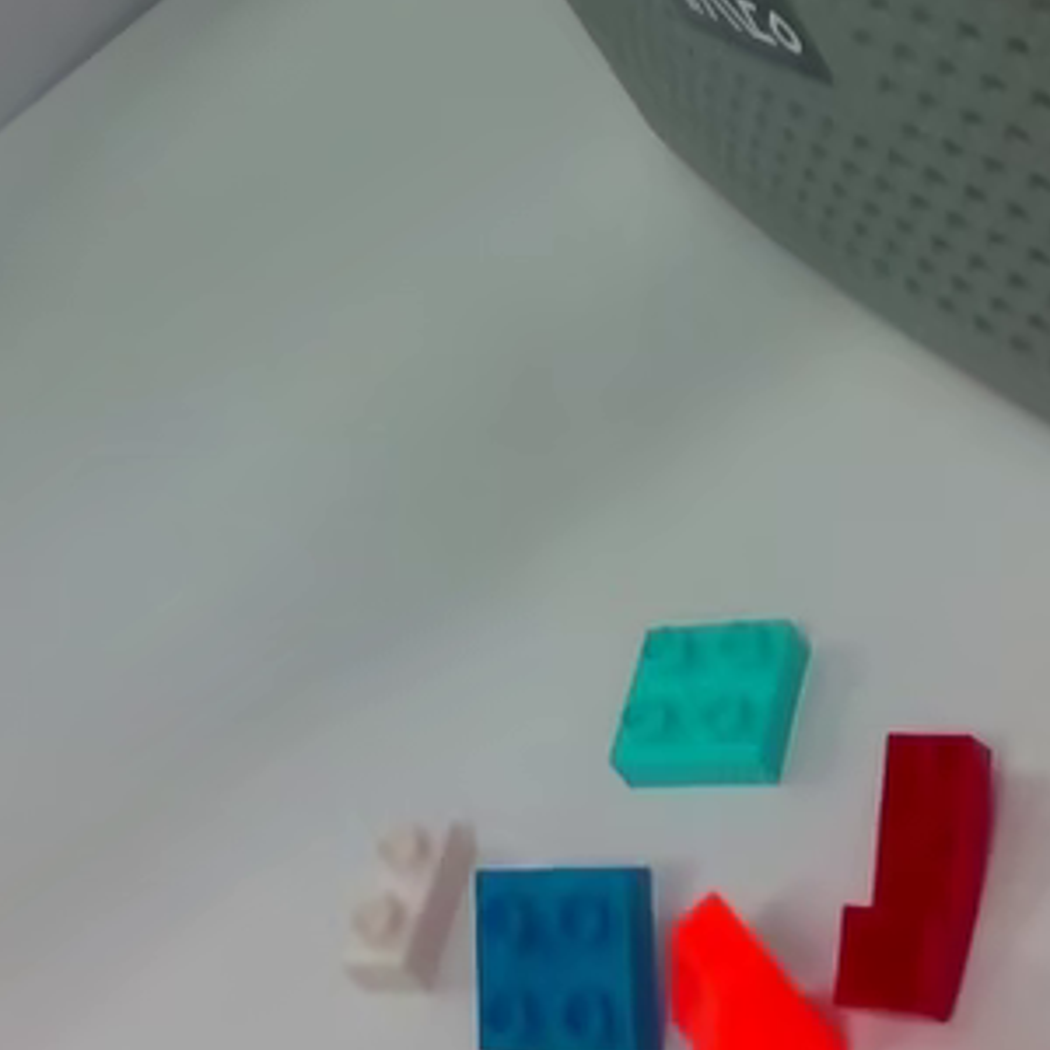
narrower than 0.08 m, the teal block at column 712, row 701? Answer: Yes.
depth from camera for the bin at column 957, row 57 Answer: Approx. 30.9 cm.
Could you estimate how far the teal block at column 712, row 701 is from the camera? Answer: Approx. 39.3 cm.
